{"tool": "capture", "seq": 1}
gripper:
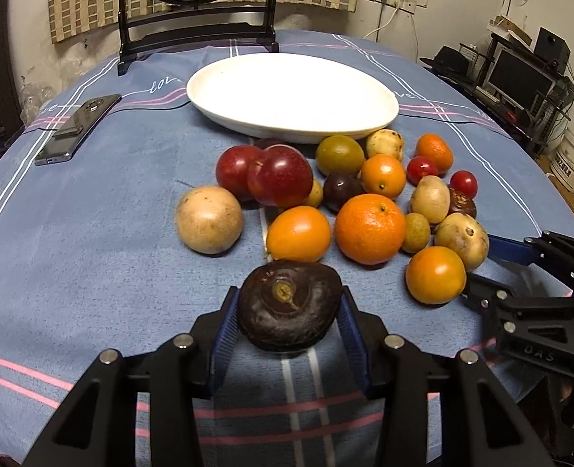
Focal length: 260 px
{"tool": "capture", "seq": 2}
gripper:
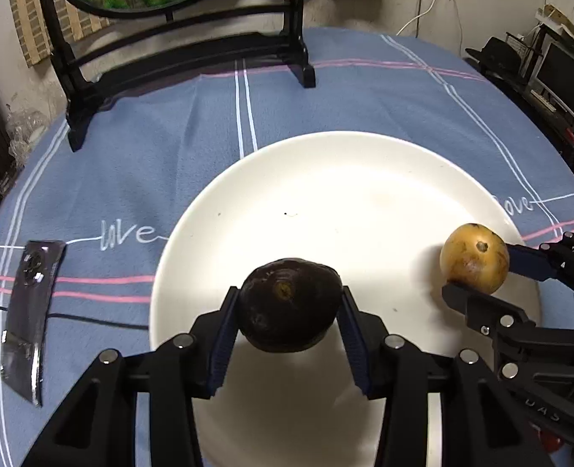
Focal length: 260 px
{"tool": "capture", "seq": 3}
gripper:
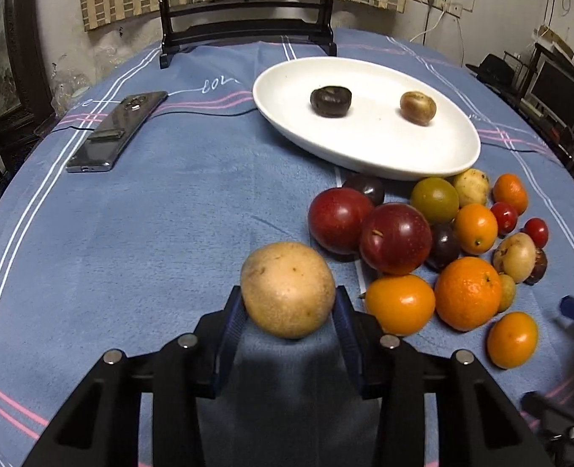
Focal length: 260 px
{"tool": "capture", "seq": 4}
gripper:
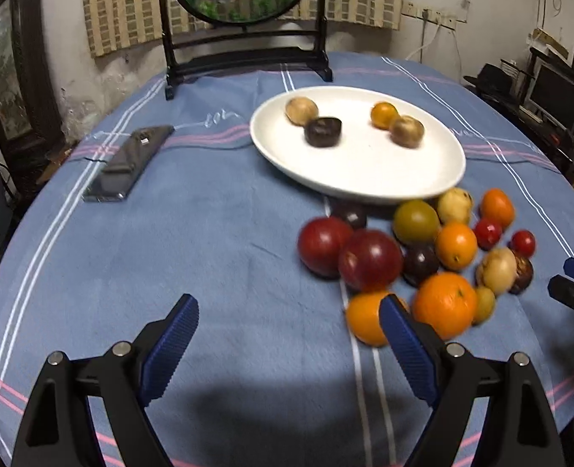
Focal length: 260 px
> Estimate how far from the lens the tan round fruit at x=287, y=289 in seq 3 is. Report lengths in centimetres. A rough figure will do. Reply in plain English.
Its depth is about 10 centimeters.
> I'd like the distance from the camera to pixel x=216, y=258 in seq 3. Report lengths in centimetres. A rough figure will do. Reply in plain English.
The camera is 16 centimeters from pixel x=216, y=258 in seq 3.
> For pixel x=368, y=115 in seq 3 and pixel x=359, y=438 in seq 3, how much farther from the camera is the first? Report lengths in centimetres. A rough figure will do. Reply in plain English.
17 centimeters, approximately.
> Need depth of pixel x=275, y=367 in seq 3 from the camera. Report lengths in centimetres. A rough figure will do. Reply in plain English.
Around 12 centimeters.
